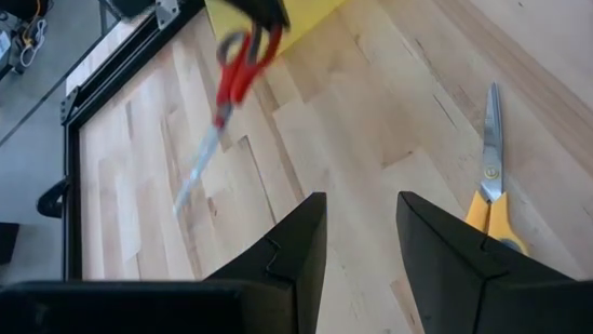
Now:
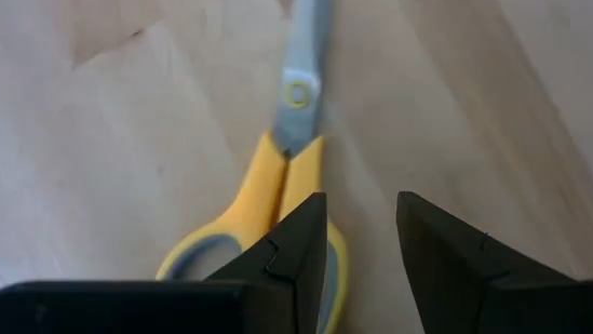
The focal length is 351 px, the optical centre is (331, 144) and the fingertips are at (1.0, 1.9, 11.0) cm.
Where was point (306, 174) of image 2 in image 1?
[500, 210]
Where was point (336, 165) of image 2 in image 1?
[518, 208]
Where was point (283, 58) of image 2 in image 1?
[482, 157]
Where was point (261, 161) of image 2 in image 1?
[476, 205]
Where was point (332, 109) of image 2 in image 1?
[512, 179]
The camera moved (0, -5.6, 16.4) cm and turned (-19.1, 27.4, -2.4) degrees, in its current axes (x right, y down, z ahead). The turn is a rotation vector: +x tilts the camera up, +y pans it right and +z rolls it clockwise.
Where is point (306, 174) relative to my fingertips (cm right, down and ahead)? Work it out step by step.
In image 1: (500, 210)
Lens distortion: small
Without the rotation = (500, 210) rotated by (19.1, -27.4, 2.4) degrees = (319, 92)
Parallax in y = 92 - 174 = -82 px
Pixels from centre = 92 - 144 = -52 px
Depth = (focal length × move down - pixels from centre × move ahead) / parallax = (351 × (-5.6) - (-52) × 16.4) / (-82) = (-1965.6 - (-852.8)) / (-82) = -1112.8 / (-82) = 13.6 cm
Right of the camera = (x - centre x) × depth / focal length = (306 - 331) × 13.6 / 351 = -1.0 cm
Down from the camera = (y - centre y) × depth / focal length = (174 - 144) × 13.6 / 351 = 1.2 cm
From the fingertips = (right, down, depth) - fingertips = (-1.0, 1.2, 13.6) - (1.0, 1.9, 11.0) = (-2.0, -0.7, 2.6) cm
Is that point where the fingertips would close? no
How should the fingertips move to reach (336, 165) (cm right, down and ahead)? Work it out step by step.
In image 1: (518, 208)
Lens distortion: small
Without the rotation = (518, 208) rotated by (19.1, -27.4, 2.4) degrees = (333, 91)
Parallax in y = 91 - 165 = -74 px
Pixels from centre = 91 - 144 = -53 px
Depth = (focal length × move down - pixels from centre × move ahead) / parallax = (351 × (-5.6) - (-53) × 16.4) / (-74) = (-1965.6 - (-869.2)) / (-74) = -1096.4 / (-74) = 14.8 cm
Right of the camera = (x - centre x) × depth / focal length = (336 - 331) × 14.8 / 351 = 0.2 cm
Down from the camera = (y - centre y) × depth / focal length = (165 - 144) × 14.8 / 351 = 0.9 cm
From the fingertips = (right, down, depth) - fingertips = (0.2, 0.9, 14.8) - (1.0, 1.9, 11.0) = (-0.8, -1.0, 3.8) cm
Is that point where the fingertips would close? no
